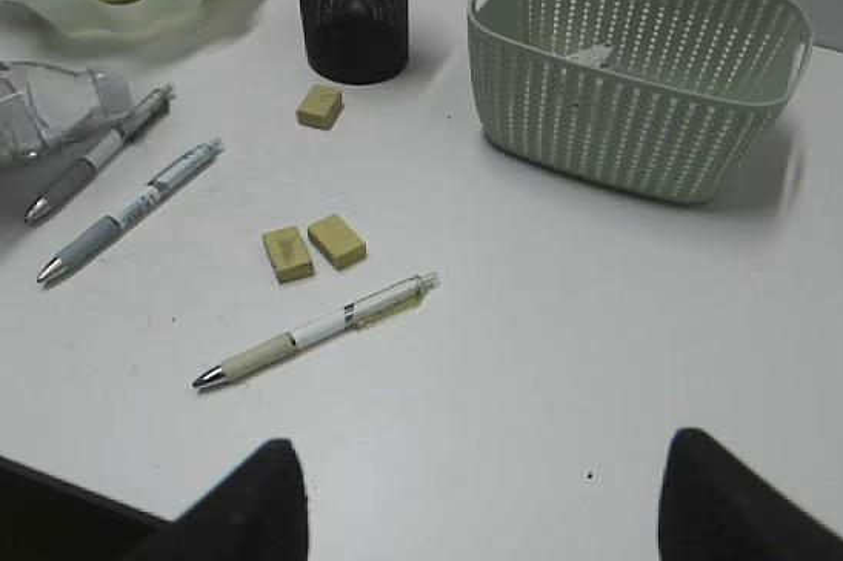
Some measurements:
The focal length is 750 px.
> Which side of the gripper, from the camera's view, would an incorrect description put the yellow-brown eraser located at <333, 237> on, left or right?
Right.
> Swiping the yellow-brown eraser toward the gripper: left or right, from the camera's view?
Right.
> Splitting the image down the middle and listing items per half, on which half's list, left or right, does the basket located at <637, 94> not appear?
Left.
